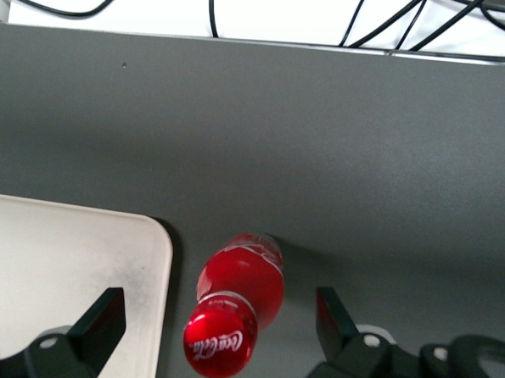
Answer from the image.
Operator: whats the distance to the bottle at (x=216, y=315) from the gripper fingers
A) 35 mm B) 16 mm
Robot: A)
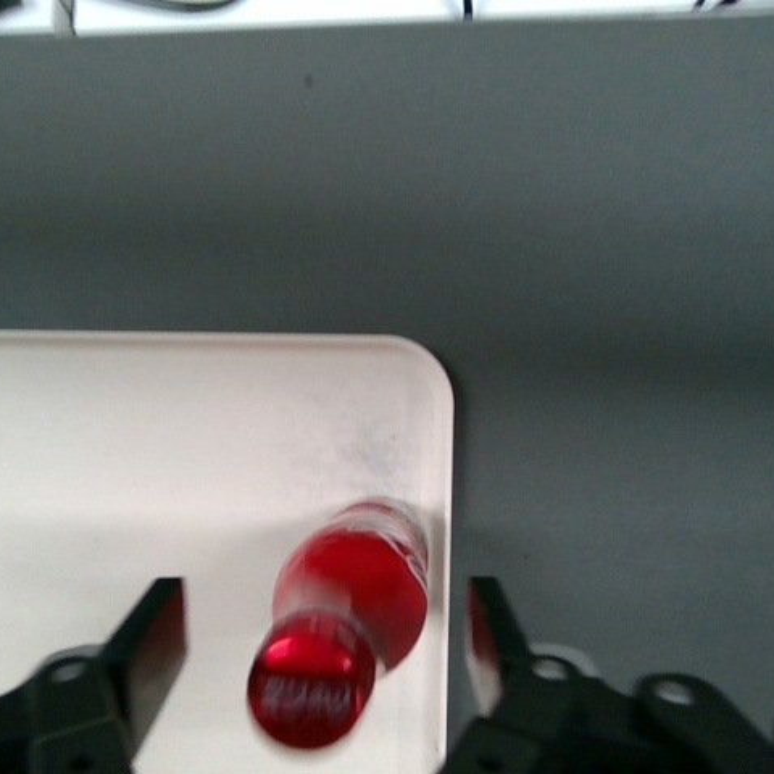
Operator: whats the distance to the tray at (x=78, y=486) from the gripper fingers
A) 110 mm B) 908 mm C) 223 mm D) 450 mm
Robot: C)
